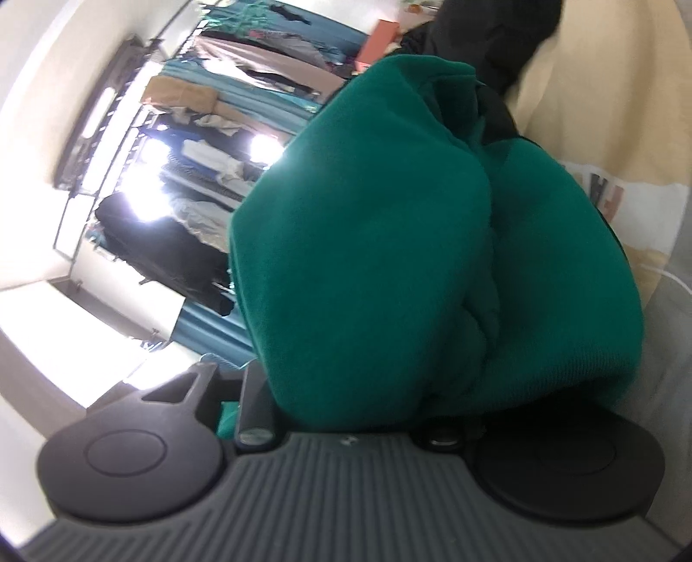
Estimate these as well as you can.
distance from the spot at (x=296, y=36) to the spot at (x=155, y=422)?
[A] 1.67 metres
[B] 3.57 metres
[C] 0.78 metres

A

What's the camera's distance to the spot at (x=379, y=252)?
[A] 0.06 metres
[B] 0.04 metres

A

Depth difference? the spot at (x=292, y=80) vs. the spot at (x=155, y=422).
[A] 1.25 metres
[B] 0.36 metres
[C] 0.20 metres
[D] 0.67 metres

A

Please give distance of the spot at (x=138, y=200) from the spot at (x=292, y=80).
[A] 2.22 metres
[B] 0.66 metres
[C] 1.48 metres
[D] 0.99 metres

D

